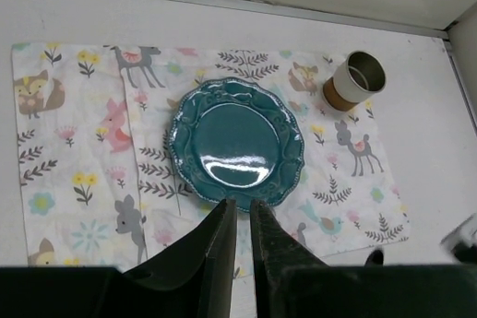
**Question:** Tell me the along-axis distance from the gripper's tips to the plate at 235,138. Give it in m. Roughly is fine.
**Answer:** 0.28

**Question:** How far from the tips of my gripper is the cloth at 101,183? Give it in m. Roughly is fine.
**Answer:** 0.35

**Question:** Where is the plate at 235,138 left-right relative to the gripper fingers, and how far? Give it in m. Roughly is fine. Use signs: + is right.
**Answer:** -0.02

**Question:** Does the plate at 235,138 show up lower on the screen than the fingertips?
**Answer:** no

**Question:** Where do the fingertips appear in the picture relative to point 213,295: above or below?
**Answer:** above

